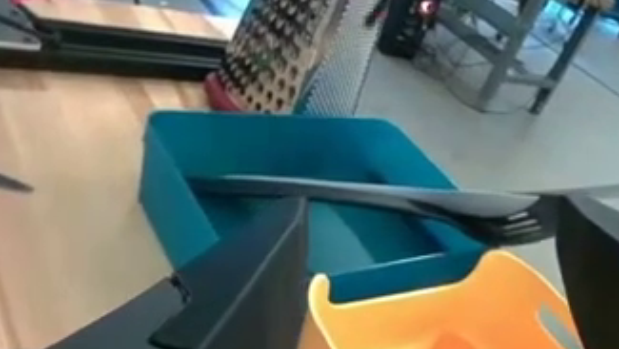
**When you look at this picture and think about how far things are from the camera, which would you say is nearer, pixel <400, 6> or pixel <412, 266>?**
pixel <412, 266>

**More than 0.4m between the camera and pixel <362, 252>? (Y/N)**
Y

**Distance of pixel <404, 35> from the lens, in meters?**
around 3.66m

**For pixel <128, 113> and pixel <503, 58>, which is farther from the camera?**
pixel <503, 58>

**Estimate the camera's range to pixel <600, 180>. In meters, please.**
around 3.24m

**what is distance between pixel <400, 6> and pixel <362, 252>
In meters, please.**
around 3.25m

